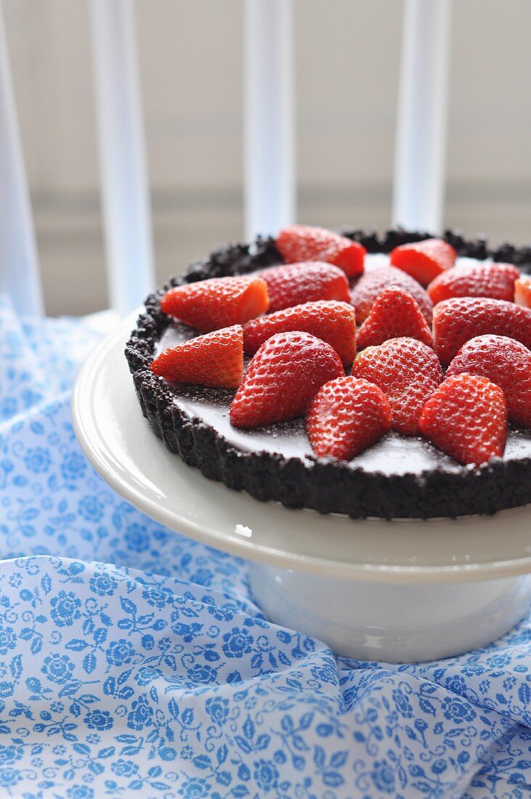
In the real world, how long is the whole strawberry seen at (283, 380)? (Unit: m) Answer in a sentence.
Taking its longest dimension, the whole strawberry seen at (283, 380) measures about 0.039 meters.

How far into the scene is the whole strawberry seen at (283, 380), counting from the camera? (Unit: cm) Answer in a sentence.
The distance between the lens and the whole strawberry seen at (283, 380) is 40.3 centimeters.

